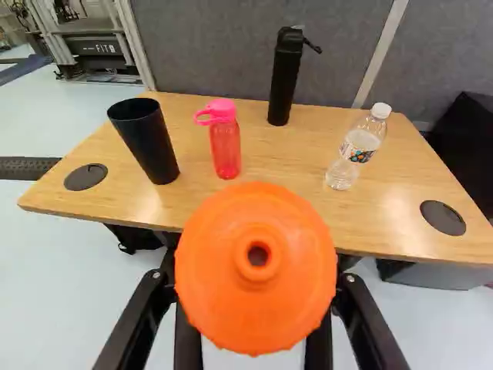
**In pixel coordinates where y counts downward from the top row, which of the tall black bottle at (285, 77) or the black cup has the larger y value?
A) the tall black bottle B) the black cup**
B)

**Trimming the image from the top edge downward, which of the pink bottle at (225, 147) or the tall black bottle at (285, 77) stays visible longer?
A) the pink bottle B) the tall black bottle**
A)

**If a box is put right beside the black cup on its right-hand side in the picture, is it horizontally closer to the pink bottle at (225, 147) than the black cup is?
A) yes B) no**
A)

**Which side of the black cup, right or left from the camera's view, can a gripper come in from sideways with no risk of bumping the tall black bottle at (285, 77)?
A) left B) right**
A)

**Applying a synthetic depth-of-field filter focused right near the lens, which would lose less detail, the black cup or the tall black bottle at (285, 77)?
A) the tall black bottle B) the black cup**
B)

